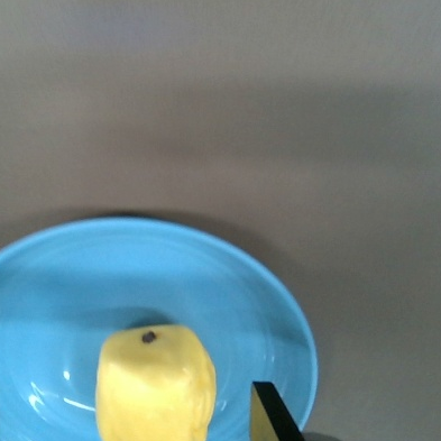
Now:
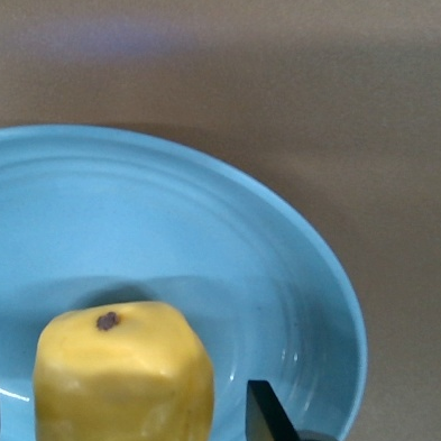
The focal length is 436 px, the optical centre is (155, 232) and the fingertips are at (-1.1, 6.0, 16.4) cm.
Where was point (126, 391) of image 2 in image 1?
[161, 383]
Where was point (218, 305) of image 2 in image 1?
[218, 325]
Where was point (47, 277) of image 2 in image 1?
[103, 307]
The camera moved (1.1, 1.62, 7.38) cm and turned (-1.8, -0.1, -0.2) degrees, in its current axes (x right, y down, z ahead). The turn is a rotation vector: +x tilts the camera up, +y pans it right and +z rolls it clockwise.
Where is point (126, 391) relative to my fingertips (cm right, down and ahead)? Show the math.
Match in image 1: (161, 383)
Lens distortion: small
With the camera's turn undone = (161, 383) rotated by (1.8, 0.1, 0.2) degrees = (161, 368)
Shift in x = 161 - 126 = 35 px
Pixels from centre = 161 - 155 = 6 px
Depth = (focal length × move right - pixels from centre × move ahead) / shift = (436 × 1.1 - 6 × 7.38) / 35 = (479.6 - 44.28) / 35 = 435.32 / 35 = 12.4 cm
Right of the camera = (x - centre x) × depth / focal length = (126 - 155) × 12.4 / 436 = -0.8 cm
Down from the camera = (y - centre y) × depth / focal length = (391 - 232) × 12.4 / 436 = 4.5 cm
Offset = (right, down, depth) - fingertips = (-0.8, 4.5, 12.4) - (-1.1, 6.0, 16.4) = (0.3, -1.5, -4.0) cm
Would the fingertips close on that exact spot? no
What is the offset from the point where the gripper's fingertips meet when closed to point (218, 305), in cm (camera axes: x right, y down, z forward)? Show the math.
Match in image 1: (218, 325)
Lens distortion: small
With the camera's turn undone = (218, 325) rotated by (1.8, 0.1, 0.2) degrees = (218, 311)
Shift in y = 311 - 305 = 6 px, too small to triangulate
Depth by eye ≈ 15.5 cm
Right of the camera = (x - centre x) × depth / focal length = (218 - 155) × 15.5 / 436 = 2.2 cm
Down from the camera = (y - centre y) × depth / focal length = (305 - 232) × 15.5 / 436 = 2.6 cm
Offset = (right, down, depth) - fingertips = (2.2, 2.6, 15.5) - (-1.1, 6.0, 16.4) = (3.3, -3.4, -0.9) cm
Would the fingertips close on that exact spot? no
